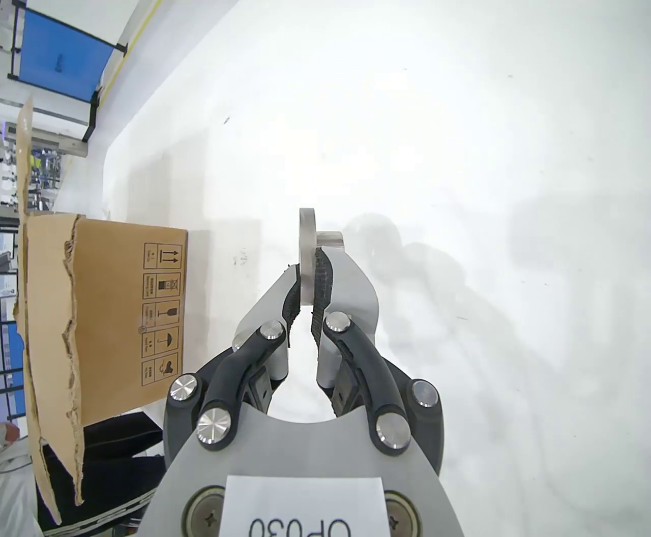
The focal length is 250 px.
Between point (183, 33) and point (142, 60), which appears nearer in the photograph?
point (183, 33)

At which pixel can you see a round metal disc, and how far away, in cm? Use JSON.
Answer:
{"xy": [307, 229], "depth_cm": 12.2}

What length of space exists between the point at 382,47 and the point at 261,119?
0.435ft

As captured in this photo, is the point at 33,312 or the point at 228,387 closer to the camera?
the point at 228,387

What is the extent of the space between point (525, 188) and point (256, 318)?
0.494ft

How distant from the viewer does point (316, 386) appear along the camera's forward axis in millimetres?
214

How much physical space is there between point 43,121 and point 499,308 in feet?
17.590

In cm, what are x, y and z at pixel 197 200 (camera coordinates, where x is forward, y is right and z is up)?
(33.1, -15.0, 8.9)

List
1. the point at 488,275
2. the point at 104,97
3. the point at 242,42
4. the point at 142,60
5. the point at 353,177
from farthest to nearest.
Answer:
the point at 104,97 → the point at 142,60 → the point at 242,42 → the point at 353,177 → the point at 488,275

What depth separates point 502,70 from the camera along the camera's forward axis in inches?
4.86

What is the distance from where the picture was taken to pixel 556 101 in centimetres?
11.0

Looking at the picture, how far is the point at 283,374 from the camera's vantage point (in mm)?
95

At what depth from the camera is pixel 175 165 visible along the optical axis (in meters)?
0.371

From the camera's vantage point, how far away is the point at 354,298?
0.320ft

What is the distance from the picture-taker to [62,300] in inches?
7.31

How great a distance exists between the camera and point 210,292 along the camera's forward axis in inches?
12.41

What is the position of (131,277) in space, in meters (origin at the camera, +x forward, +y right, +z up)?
(0.298, -0.213, -0.013)

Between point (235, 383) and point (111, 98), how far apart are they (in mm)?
4312
